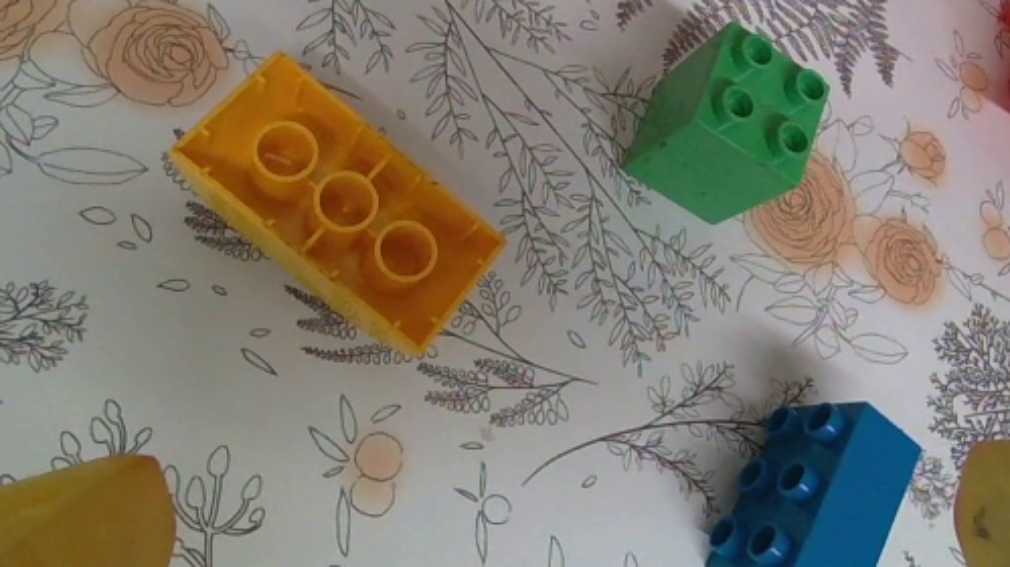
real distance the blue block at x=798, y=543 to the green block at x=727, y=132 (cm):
9.2
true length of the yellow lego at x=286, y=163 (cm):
6.3
